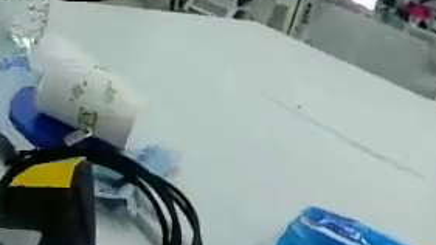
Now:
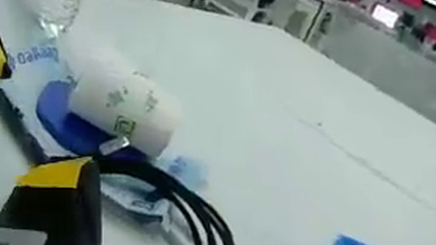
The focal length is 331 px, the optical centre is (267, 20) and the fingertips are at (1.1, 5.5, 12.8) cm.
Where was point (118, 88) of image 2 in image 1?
[79, 82]
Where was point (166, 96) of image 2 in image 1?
[126, 87]
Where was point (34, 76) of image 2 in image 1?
[6, 83]
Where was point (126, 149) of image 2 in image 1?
[89, 139]
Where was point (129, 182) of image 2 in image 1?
[98, 171]
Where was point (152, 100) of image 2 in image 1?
[111, 90]
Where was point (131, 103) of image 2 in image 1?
[90, 94]
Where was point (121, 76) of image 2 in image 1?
[82, 71]
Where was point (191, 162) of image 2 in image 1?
[161, 150]
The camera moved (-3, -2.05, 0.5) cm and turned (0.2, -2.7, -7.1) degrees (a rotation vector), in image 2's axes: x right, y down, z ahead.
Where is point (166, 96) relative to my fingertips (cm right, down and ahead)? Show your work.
In image 1: (126, 87)
Lens distortion: too large to triangulate
Depth by eye ≈ 25.0 cm
Right of the camera ≈ -8.0 cm
Down from the camera ≈ 6.1 cm
Offset = (right, down, depth) − fingertips = (-8.0, 6.1, 25.0) − (1.1, 5.5, 12.8) = (-9.1, 0.6, 12.2) cm
If I closed now, would that point be between the fingertips? no
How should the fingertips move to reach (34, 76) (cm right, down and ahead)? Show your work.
In image 1: (6, 83)
Lens distortion: too large to triangulate
Depth by eye ≈ 25.0 cm
Right of the camera ≈ -21.8 cm
Down from the camera ≈ 5.3 cm
Offset = (right, down, depth) − fingertips = (-21.8, 5.3, 25.0) − (1.1, 5.5, 12.8) = (-22.9, -0.2, 12.2) cm
If I closed now, would that point be between the fingertips? no
